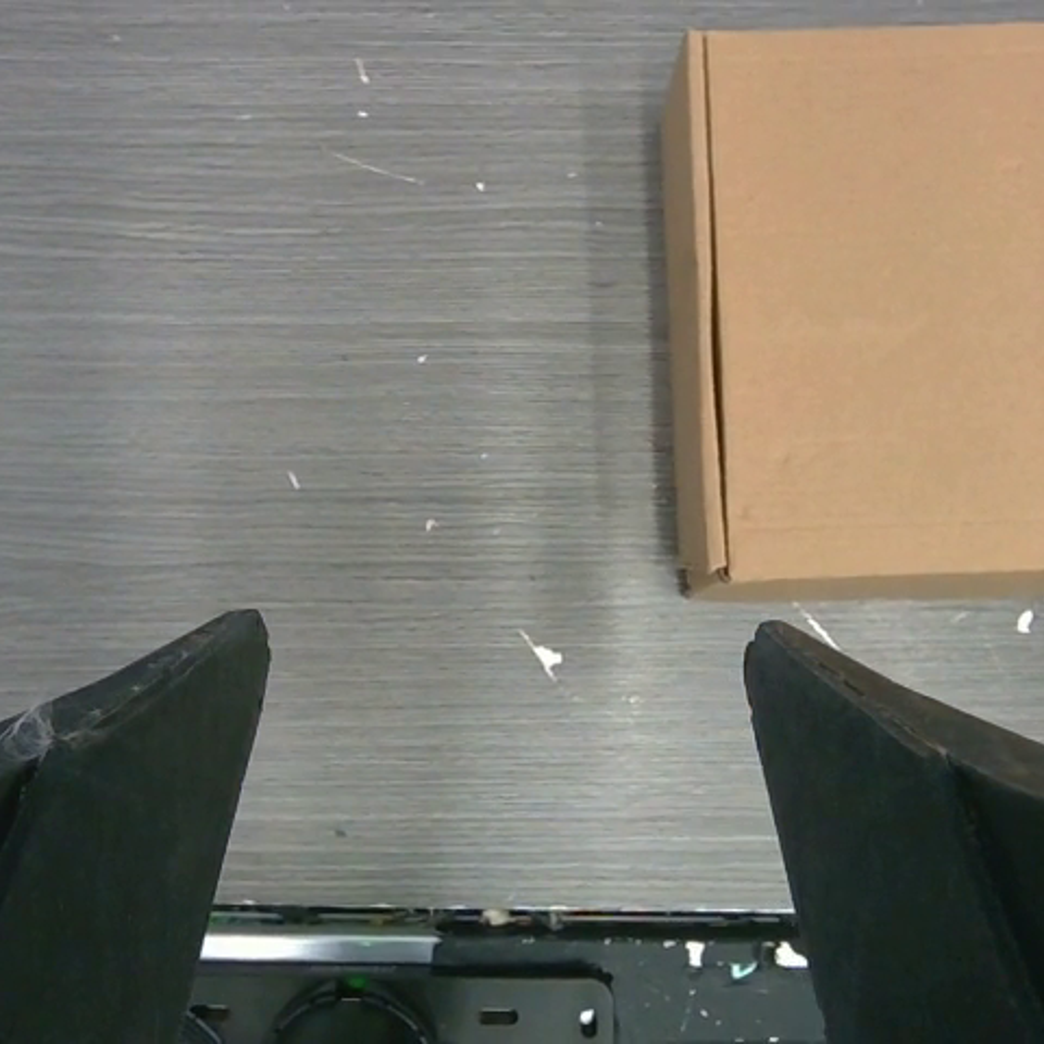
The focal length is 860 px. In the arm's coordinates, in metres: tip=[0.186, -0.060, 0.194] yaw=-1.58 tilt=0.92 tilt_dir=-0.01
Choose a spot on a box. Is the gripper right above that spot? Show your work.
Box: at (936, 229)
Where the gripper would land: (504, 587)
Gap right in the picture ≈ 0.140 m
Gap up in the picture ≈ 0.119 m
Picture right, in the arm's axes = (cos(yaw), sin(yaw)) = (cos(-1.58), sin(-1.58)) = (-0.009, -1.000)
Picture up, in the arm's axes = (-sin(yaw), cos(yaw)) = (1.000, -0.009)
Move = gap right × picture right + gap up × picture up = 0.140 × (-0.009, -1.000) + 0.119 × (1.000, -0.009) = (0.118, -0.141) m
New position = tip + move = (0.186, -0.060) + (0.118, -0.141) = (0.304, -0.201) m
Distance to move = √(0.118² + (-0.141)²) = 0.184 m
Lined up (within 0.02 m)? 0.184 ≥ 0.02, so no
